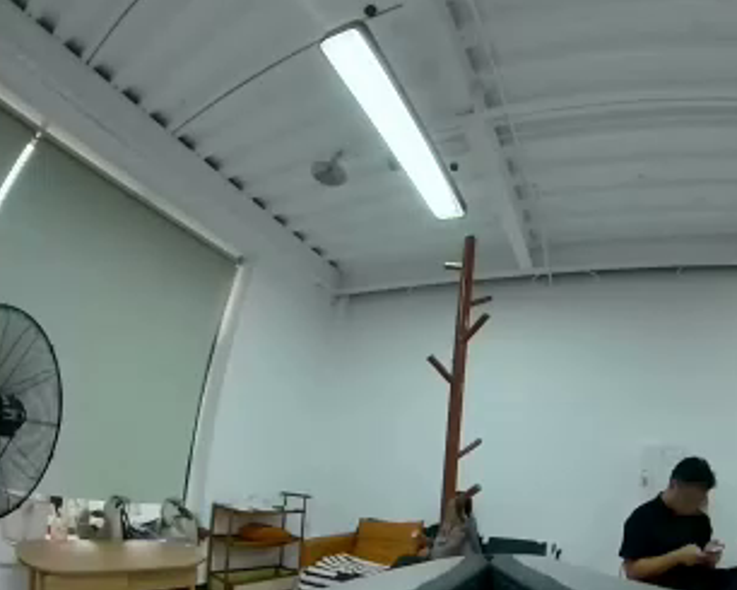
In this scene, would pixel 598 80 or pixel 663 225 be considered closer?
pixel 598 80

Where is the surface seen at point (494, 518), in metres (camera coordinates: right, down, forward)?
(0.798, 1.525, 2.056)

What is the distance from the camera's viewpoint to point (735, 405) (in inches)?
57.44

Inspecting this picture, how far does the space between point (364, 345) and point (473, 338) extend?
1023 millimetres

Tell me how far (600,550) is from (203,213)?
3564mm

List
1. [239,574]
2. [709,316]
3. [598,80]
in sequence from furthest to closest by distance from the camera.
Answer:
[239,574], [709,316], [598,80]

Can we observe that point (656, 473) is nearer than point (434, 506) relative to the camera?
Yes

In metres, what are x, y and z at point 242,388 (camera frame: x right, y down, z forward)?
(-0.963, 0.663, 2.729)

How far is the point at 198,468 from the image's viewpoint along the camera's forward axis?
2412mm

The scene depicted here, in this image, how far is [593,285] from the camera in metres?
2.428

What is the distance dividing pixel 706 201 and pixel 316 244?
9.936 feet

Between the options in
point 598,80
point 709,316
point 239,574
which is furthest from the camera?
point 239,574

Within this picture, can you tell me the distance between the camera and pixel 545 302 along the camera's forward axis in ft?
8.522

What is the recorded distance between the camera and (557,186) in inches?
82.29

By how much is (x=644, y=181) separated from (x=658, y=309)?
3.093 feet

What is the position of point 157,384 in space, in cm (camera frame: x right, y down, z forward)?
(-146.7, 53.9, 244.4)

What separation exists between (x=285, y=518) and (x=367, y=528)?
741 millimetres

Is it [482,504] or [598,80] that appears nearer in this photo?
[598,80]

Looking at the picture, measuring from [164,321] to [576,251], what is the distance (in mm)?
3003

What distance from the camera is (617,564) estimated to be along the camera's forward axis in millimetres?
1455

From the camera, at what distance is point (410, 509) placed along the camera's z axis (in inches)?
95.11

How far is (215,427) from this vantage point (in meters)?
2.484

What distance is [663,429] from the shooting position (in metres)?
1.687
